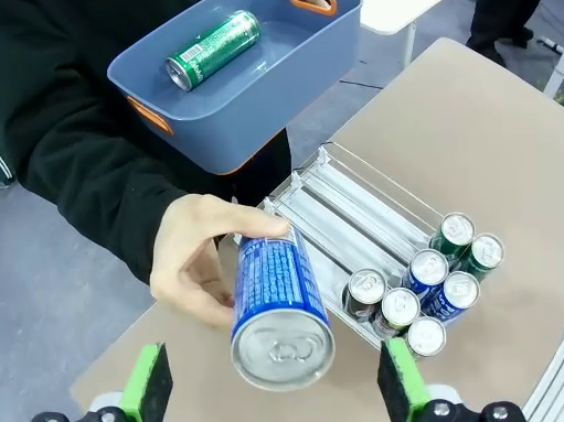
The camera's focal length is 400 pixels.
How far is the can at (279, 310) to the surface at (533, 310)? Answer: 59.3cm
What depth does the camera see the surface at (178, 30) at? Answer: 46.4cm
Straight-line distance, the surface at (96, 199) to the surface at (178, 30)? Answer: 24.7cm
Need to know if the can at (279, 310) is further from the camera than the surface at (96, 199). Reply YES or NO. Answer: NO
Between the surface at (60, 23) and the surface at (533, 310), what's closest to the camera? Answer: the surface at (60, 23)
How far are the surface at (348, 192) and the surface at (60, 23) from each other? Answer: 54.8cm
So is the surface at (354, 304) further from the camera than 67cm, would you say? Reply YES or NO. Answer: NO
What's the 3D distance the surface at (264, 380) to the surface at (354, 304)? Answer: 33.1cm
